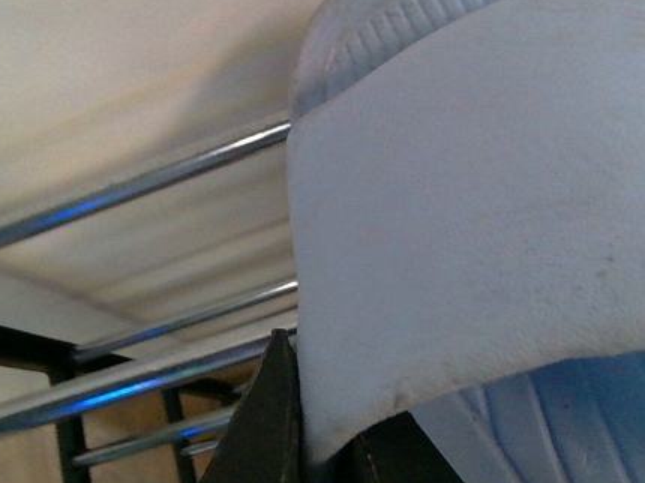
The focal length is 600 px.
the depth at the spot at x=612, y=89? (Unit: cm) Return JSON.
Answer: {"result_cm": 7.7}
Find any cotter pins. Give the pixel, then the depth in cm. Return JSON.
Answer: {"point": null, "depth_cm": null}
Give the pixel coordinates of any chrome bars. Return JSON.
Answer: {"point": [56, 216]}
